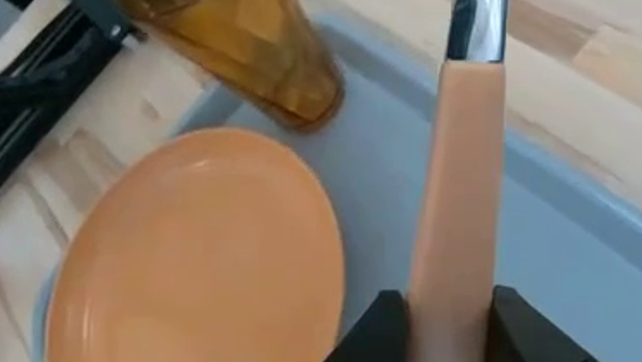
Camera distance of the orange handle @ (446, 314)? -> approx. 0.094 meters
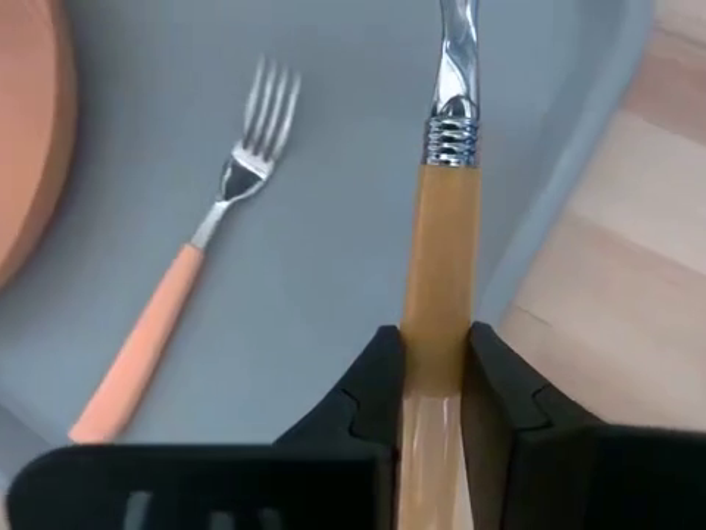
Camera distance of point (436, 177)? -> approx. 0.098 meters
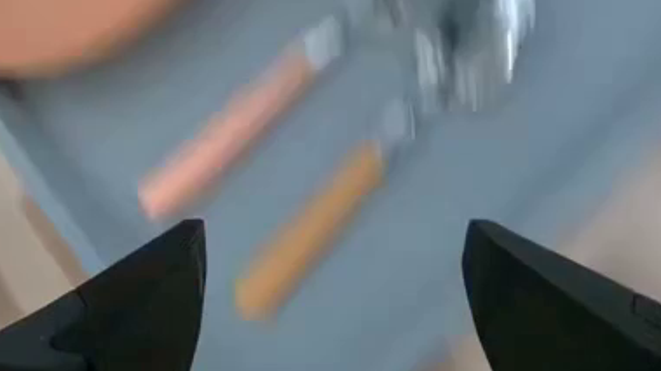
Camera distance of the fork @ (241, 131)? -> approx. 0.284 meters
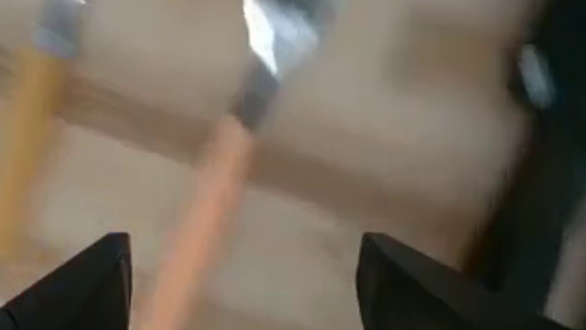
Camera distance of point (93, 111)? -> approx. 0.235 meters
